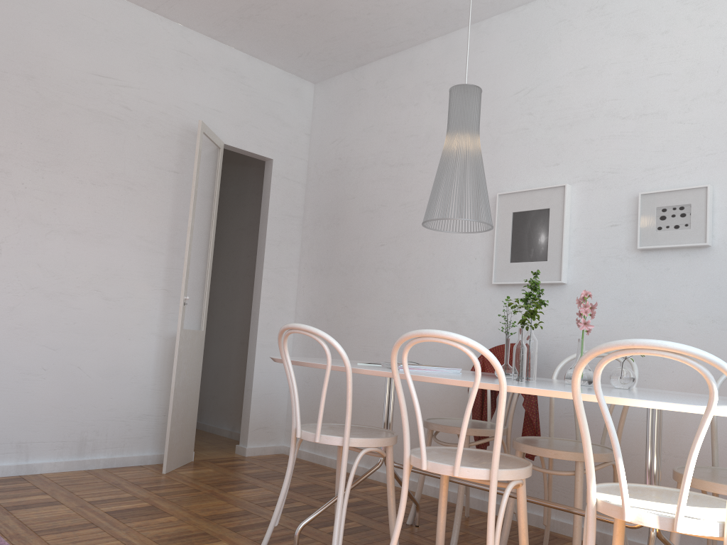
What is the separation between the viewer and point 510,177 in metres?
3.61

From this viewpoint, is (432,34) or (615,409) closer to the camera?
(615,409)

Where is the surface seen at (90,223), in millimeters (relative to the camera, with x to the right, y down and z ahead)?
(-1646, -364, 3795)

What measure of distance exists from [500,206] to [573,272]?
0.58m

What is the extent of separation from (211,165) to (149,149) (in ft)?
1.34

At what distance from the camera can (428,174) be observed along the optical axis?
4064mm

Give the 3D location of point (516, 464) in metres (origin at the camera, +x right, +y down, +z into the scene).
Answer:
(0.49, 0.59, 2.04)

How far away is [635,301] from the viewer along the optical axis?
3.02 meters

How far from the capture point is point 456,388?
12.1 feet

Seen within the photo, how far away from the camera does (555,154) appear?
3421 millimetres

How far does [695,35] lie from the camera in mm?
2969

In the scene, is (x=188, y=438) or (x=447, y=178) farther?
(x=188, y=438)

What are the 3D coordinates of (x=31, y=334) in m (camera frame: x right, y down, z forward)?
(-1.87, 0.29, 3.55)

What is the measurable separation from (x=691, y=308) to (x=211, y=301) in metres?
4.10

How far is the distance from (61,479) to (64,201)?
158cm

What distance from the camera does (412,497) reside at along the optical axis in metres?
3.00

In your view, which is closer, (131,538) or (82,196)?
(131,538)

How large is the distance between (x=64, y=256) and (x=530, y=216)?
8.80 feet

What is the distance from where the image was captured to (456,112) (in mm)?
2588

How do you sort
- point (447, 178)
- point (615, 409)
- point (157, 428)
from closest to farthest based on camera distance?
1. point (447, 178)
2. point (615, 409)
3. point (157, 428)

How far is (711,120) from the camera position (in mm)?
2873

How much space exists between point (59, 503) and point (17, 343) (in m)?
1.00

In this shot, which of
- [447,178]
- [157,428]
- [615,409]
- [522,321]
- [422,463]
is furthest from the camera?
[157,428]
